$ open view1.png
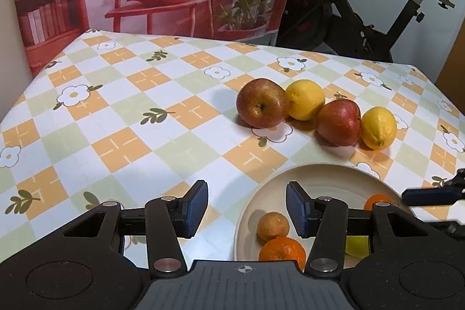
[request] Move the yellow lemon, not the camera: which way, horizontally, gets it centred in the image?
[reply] left
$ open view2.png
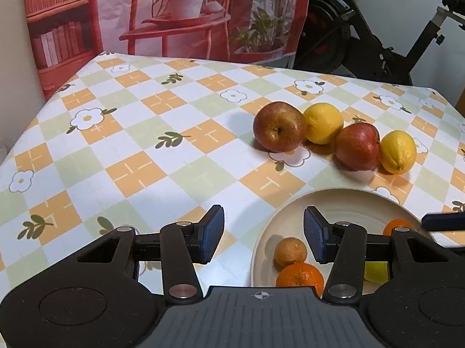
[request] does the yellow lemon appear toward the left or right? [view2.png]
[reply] right
